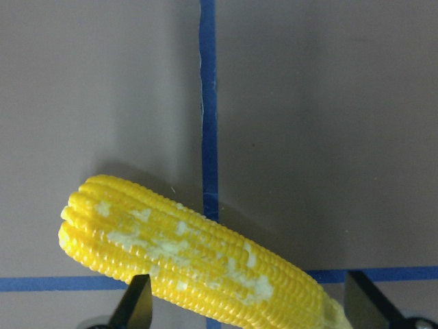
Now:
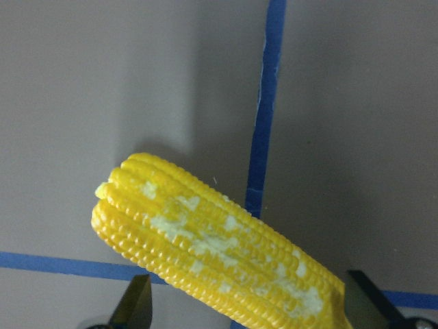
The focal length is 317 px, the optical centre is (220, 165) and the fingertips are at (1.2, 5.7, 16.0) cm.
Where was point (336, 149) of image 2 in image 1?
[279, 147]
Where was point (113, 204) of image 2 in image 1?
[73, 225]
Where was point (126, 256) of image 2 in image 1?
[93, 268]
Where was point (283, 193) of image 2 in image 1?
[237, 193]
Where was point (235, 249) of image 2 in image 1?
[186, 251]
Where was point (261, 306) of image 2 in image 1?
[217, 297]
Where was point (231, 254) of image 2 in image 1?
[183, 256]
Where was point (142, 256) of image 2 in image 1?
[106, 266]
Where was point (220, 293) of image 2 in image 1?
[179, 291]
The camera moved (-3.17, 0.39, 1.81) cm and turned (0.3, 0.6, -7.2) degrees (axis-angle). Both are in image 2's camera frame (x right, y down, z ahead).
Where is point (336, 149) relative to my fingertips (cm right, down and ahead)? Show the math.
Match in image 1: (279, 147)
Lens distortion: small
Without the rotation = (279, 147) rotated by (-0.3, -0.6, 7.2) degrees = (277, 156)
Disparity in x = 277 - 336 = -59 px
Pixels from centre = 277 - 220 = 57 px
Depth = (focal length * move right - pixels from centre * move ahead) / disparity = (317 * (-3.17) - 57 * 1.81) / (-59) = (-1004.89 - 103.17) / (-59) = -1108.06 / (-59) = 18.8 cm
Right of the camera = (x - centre x) * depth / focal length = (336 - 220) * 18.8 / 317 = 6.9 cm
Down from the camera = (y - centre y) * depth / focal length = (149 - 165) * 18.8 / 317 = -0.9 cm
Offset = (right, down, depth) - fingertips = (6.9, -0.9, 18.8) - (1.2, 5.7, 16.0) = (5.7, -6.6, 2.8) cm
Would the fingertips close on that exact spot? no
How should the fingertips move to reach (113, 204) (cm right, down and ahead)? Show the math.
Match in image 1: (73, 225)
Lens distortion: small
Without the rotation = (73, 225) rotated by (-0.3, -0.6, 7.2) degrees = (62, 208)
Disparity in x = 62 - 113 = -51 px
Pixels from centre = 62 - 220 = -158 px
Depth = (focal length * move right - pixels from centre * move ahead) / disparity = (317 * (-3.17) - (-158) * 1.81) / (-51) = (-1004.89 - (-285.98)) / (-51) = -718.91 / (-51) = 14.1 cm
Right of the camera = (x - centre x) * depth / focal length = (113 - 220) * 14.1 / 317 = -4.8 cm
Down from the camera = (y - centre y) * depth / focal length = (204 - 165) * 14.1 / 317 = 1.7 cm
Offset = (right, down, depth) - fingertips = (-4.8, 1.7, 14.1) - (1.2, 5.7, 16.0) = (-6.0, -4.0, -1.9) cm
Would the fingertips close on that exact spot? no
